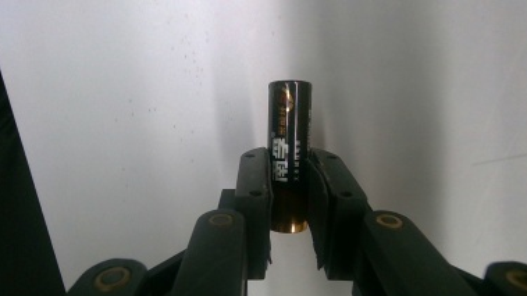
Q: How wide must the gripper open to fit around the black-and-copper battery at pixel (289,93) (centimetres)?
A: 1.2
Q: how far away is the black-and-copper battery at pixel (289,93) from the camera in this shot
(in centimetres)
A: 8.7
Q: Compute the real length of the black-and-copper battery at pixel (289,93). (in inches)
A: 1.9
